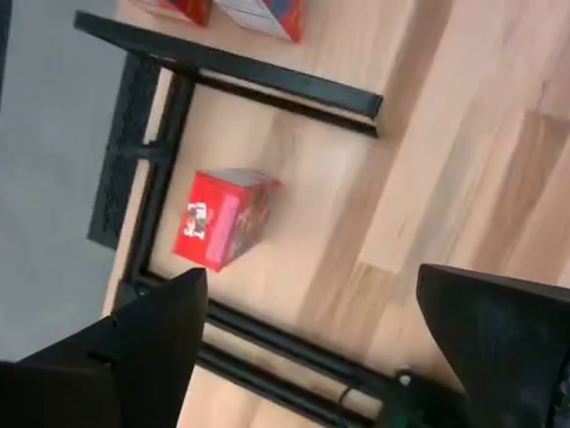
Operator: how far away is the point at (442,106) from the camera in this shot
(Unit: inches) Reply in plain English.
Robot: The point at (442,106) lies at roughly 14.4 inches from the camera.
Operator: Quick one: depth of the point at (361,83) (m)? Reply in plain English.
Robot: The distance from the camera to the point at (361,83) is 0.382 metres.
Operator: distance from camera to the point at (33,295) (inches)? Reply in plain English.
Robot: The distance between the lens and the point at (33,295) is 63.8 inches.
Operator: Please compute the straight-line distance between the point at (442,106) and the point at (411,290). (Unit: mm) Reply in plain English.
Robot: The Euclidean distance from the point at (442,106) to the point at (411,290) measures 182 millimetres.
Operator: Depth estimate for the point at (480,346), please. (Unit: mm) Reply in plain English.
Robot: Looking through the camera, the point at (480,346) is about 79 millimetres away.
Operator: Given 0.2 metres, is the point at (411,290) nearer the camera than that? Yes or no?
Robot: No.
